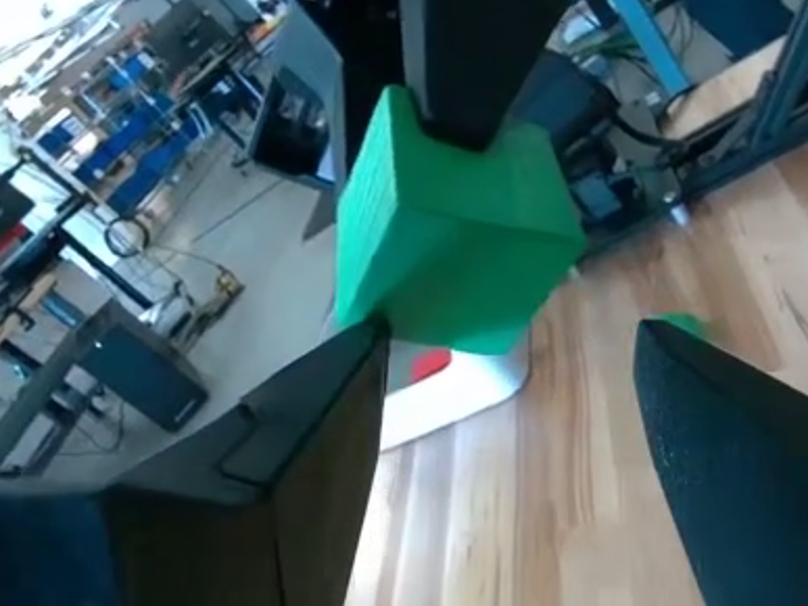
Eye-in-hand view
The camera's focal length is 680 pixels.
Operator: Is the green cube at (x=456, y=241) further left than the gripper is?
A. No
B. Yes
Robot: B
